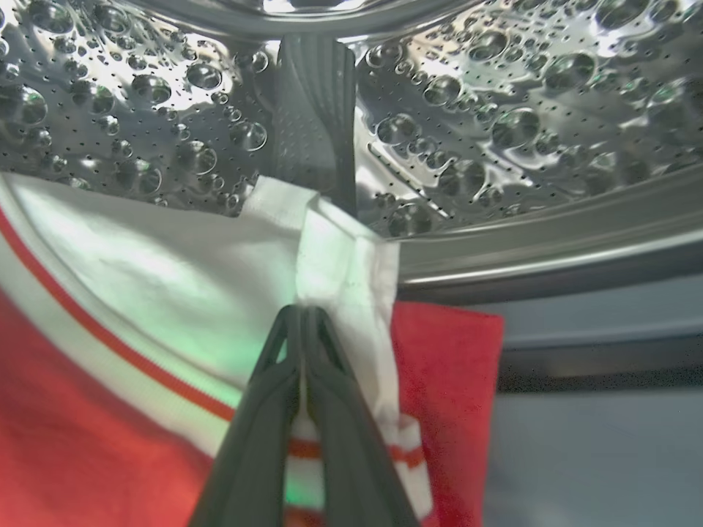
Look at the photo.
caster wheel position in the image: no caster wheel in this image
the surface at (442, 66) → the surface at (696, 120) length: 147 mm
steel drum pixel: (500, 94)
